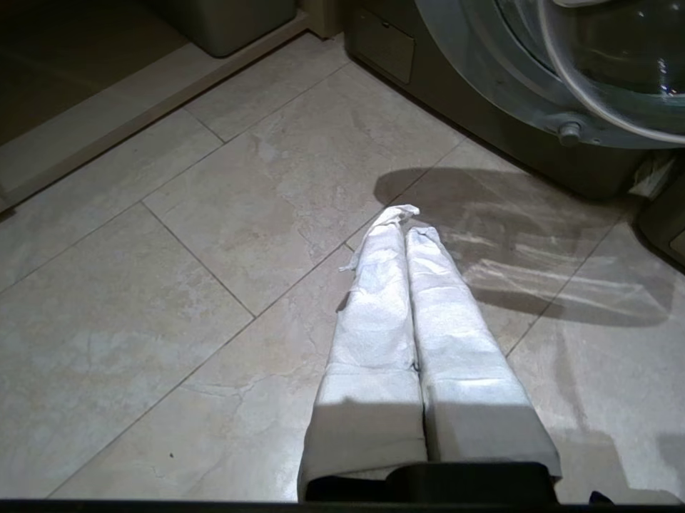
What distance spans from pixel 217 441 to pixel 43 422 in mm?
255

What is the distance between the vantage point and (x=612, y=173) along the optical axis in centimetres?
77.7

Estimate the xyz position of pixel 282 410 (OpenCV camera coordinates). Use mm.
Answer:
(-87, 224, 682)

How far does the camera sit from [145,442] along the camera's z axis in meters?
0.664

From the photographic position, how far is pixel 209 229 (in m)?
0.838

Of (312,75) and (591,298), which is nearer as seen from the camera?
(591,298)

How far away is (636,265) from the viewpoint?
79.1 cm

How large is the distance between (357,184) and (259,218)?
192mm

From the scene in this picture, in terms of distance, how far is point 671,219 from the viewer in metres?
0.731

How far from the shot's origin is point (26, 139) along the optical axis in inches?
33.68

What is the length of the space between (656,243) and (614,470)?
389 millimetres

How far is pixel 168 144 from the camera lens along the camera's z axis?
934 mm

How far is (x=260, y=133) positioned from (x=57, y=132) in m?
0.363

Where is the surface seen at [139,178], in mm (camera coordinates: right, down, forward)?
(-381, -148, 892)

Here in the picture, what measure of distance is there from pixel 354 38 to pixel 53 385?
854 millimetres

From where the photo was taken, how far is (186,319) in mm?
757

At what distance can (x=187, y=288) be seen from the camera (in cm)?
78.4

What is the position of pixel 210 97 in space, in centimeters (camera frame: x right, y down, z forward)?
(-27.5, -33.4, 99.1)

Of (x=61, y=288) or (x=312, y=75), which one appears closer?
(x=61, y=288)

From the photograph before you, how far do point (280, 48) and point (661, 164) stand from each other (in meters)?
0.813
